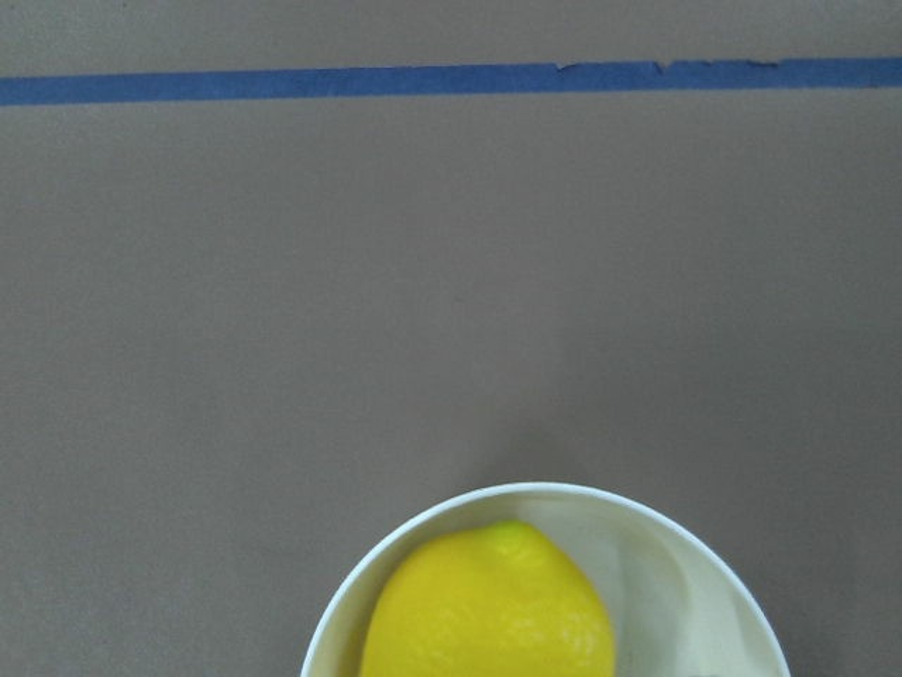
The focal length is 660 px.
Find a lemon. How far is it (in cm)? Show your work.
Pixel: (489, 600)
Edge pixels: (379, 598), (599, 598)
Size in the image = 599 - 379 = 220 px
True size ≈ 5.7 cm
Depth = focal length · true size / size in the image = 660 · 5.7 / 220 = 17.1 cm
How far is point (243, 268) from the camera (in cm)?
21.4
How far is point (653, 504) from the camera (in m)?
0.201
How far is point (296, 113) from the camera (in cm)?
21.5
